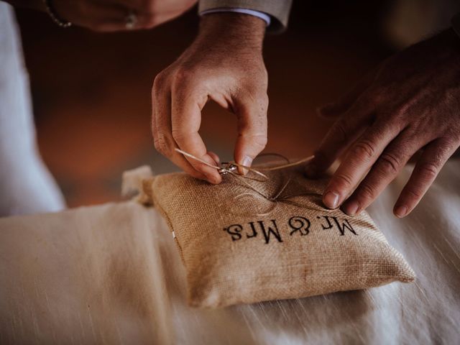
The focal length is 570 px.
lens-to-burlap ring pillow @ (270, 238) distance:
16.2 inches.
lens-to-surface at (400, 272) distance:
16.5 inches.
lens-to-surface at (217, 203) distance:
17.1 inches.
